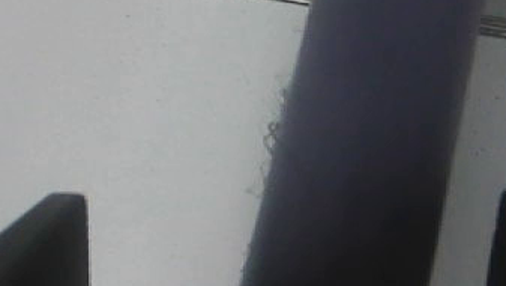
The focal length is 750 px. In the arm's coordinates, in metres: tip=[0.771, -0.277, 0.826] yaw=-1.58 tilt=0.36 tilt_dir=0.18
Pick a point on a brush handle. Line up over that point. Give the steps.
Brush handle: pixel (394, 92)
Going straight down, the gripper lands at: (289, 245)
Gap right in the image ≈ 0.016 m
Gap up in the image ≈ 0.024 m
Image right, in the arm's axes = (cos(yaw), sin(yaw)) = (cos(-1.58), sin(-1.58)) = (-0.009, -1.000)
Image up, in the arm's axes = (-sin(yaw), cos(yaw)) = (1.000, -0.009)
Move = gap right × image right + gap up × image up = 0.016 × (-0.009, -1.000) + 0.024 × (1.000, -0.009) = (0.024, -0.016) m
Target = tip + move = (0.771, -0.277) + (0.024, -0.016) = (0.795, -0.293) m
Distance to move = √(0.024² + (-0.016)²) = 0.029 m
Lined up before moving (within 0.02 m)? 0.029 ≥ 0.02, so no
